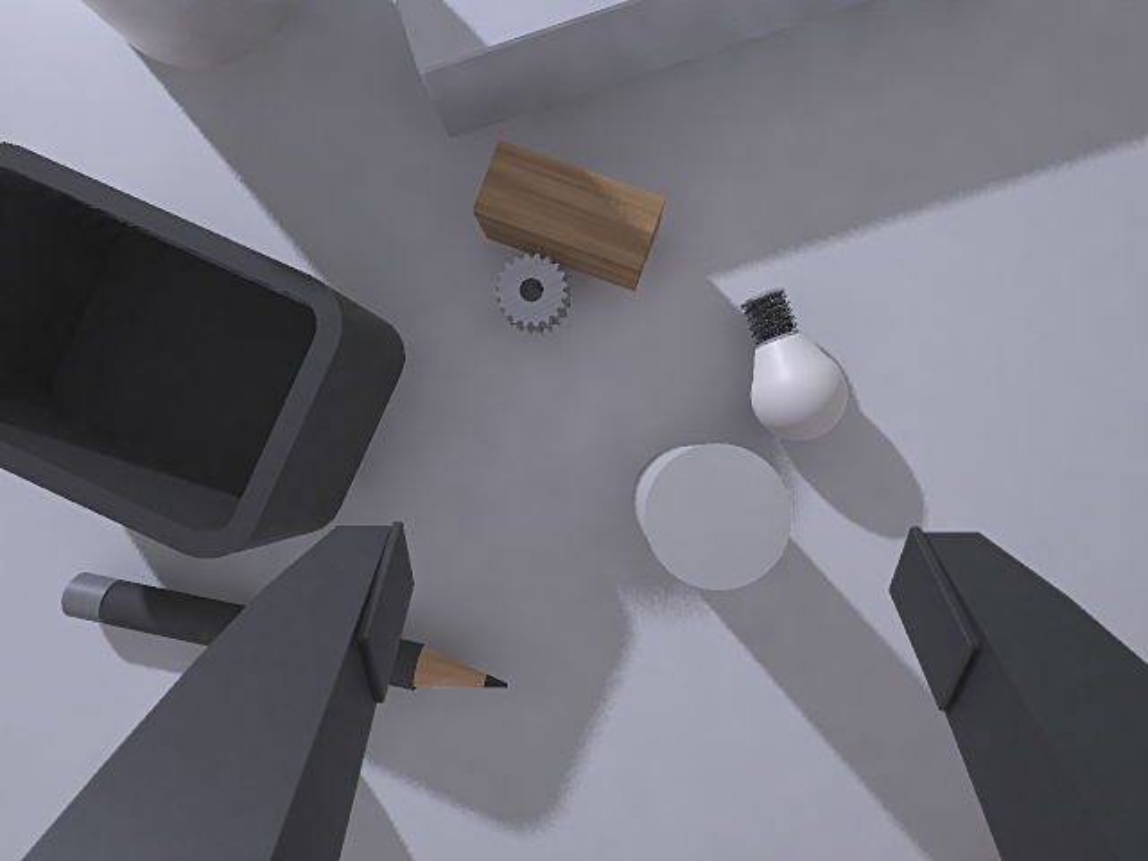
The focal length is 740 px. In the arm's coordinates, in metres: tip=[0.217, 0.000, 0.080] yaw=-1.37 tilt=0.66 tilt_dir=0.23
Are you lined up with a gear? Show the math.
Gear: at (526, 282)
Going straight down, the gripper lands at: (628, 505)
Error right in the picture ≈ -0.030 m
Error up in the picture ≈ 0.066 m
Picture right, in the arm's axes = (cos(yaw), sin(yaw)) = (cos(-1.37), sin(-1.37)) = (0.199, -0.980)
Picture up, in the arm's axes = (-sin(yaw), cos(yaw)) = (0.980, 0.199)
Move = error right × picture right + error up × picture up = -0.030 × (0.199, -0.980) + 0.066 × (0.980, 0.199) = (0.059, 0.043) m
Goal = tip + move = (0.217, 0.000) + (0.059, 0.043) = (0.276, 0.043) m
Length of the move = √(0.059² + 0.043²) = 0.073 m
Lined up (within 0.02 m)? 0.073 ≥ 0.02, so no
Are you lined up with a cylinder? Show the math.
Cylinder: at (713, 513)
Going straight down, the gripper lands at: (628, 505)
Error right in the picture ≈ 0.016 m
Error up in the picture ≈ 0.003 m
Picture right, in the arm's axes = (cos(yaw), sin(yaw)) = (cos(-1.37), sin(-1.37)) = (0.199, -0.980)
Picture up, in the arm's axes = (-sin(yaw), cos(yaw)) = (0.980, 0.199)
Move = error right × picture right + error up × picture up = 0.016 × (0.199, -0.980) + 0.003 × (0.980, 0.199) = (0.006, -0.015) m
Goal = tip + move = (0.217, 0.000) + (0.006, -0.015) = (0.223, -0.015) m
Length of the move = √(0.006² + (-0.015)²) = 0.016 m
Lined up (within 0.02 m)? 0.016 < 0.02, so yes
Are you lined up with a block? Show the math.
Block: at (567, 214)
Going straight down, the gripper lands at: (628, 505)
Error right in the picture ≈ -0.017 m
Error up in the picture ≈ 0.081 m
Picture right, in the arm's axes = (cos(yaw), sin(yaw)) = (cos(-1.37), sin(-1.37)) = (0.199, -0.980)
Picture up, in the arm's axes = (-sin(yaw), cos(yaw)) = (0.980, 0.199)
Move = error right × picture right + error up × picture up = -0.017 × (0.199, -0.980) + 0.081 × (0.980, 0.199) = (0.076, 0.033) m
Goal = tip + move = (0.217, 0.000) + (0.076, 0.033) = (0.293, 0.033) m
Length of the move = √(0.076² + 0.033²) = 0.083 m
Lined up (within 0.02 m)? 0.083 ≥ 0.02, so no
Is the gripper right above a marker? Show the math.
Marker: at (216, 614)
Going straight down, the gripper lands at: (628, 505)
Error right in the picture ≈ -0.121 m
Error up in the picture ≈ -0.033 m
Picture right, in the arm's axes = (cos(yaw), sin(yaw)) = (cos(-1.37), sin(-1.37)) = (0.199, -0.980)
Picture up, in the arm's axes = (-sin(yaw), cos(yaw)) = (0.980, 0.199)
Move = error right × picture right + error up × picture up = -0.121 × (0.199, -0.980) + (-0.033) × (0.980, 0.199) = (-0.056, 0.112) m
Goal = tip + move = (0.217, 0.000) + (-0.056, 0.112) = (0.161, 0.112) m
Length of the move = √((-0.056)² + 0.112²) = 0.125 m
Lined up (within 0.02 m)? 0.125 ≥ 0.02, so no
